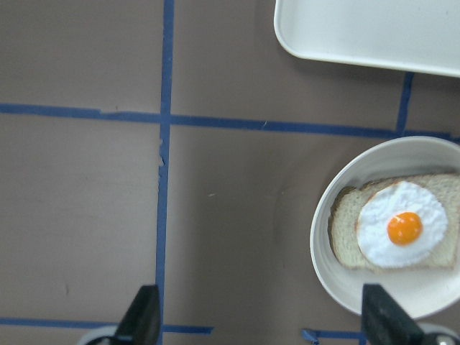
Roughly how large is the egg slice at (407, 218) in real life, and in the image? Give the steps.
Actual span ≈ 9.1 cm
Edges: (367, 259), (432, 194)
Apparent span = √((432 − 367)² + (259 − 194)²) = 92 px
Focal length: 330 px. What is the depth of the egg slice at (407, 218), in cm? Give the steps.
Distance from the camera = focal length × actual span / apparent span = 330 × 9.1 / 92 = 32.6 cm
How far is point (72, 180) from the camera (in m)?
0.344
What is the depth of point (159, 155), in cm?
34.1
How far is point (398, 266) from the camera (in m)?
0.349
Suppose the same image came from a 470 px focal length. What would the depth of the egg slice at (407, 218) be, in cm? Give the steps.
Distance from the camera = focal length × actual span / apparent span = 470 × 9.1 / 92 = 46.5 cm
